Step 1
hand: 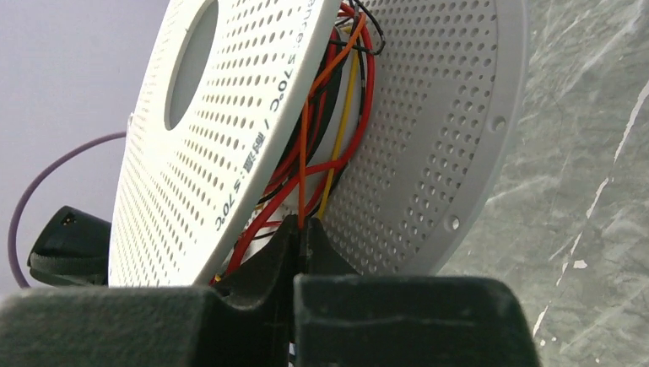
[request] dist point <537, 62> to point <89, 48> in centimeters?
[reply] 66.6 centimeters
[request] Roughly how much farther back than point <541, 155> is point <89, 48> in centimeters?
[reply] 29.1 centimeters
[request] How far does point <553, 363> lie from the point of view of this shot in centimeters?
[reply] 24.5 centimeters
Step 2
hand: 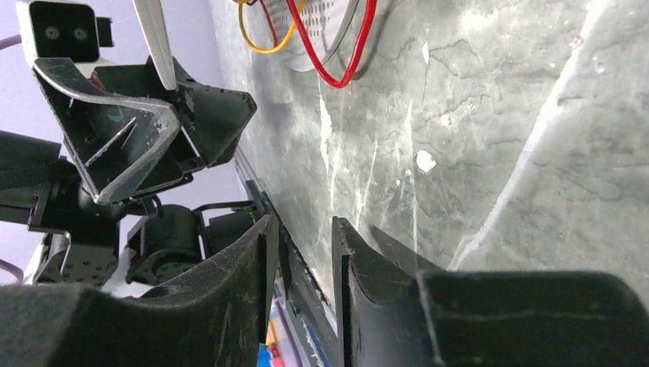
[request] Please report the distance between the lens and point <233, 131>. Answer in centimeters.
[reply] 24.5 centimeters
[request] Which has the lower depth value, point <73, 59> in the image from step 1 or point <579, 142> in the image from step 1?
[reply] point <579, 142> in the image from step 1
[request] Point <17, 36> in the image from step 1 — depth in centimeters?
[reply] 57.1 centimeters
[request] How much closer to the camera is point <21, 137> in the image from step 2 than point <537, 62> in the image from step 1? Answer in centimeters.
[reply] 8.5 centimeters
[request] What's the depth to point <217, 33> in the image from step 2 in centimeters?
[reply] 56.1 centimeters
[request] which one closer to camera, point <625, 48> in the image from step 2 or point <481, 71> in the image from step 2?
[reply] point <625, 48> in the image from step 2
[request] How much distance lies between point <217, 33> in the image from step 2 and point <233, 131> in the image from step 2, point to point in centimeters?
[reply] 38.7 centimeters
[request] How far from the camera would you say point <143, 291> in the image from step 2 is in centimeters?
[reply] 38.2 centimeters
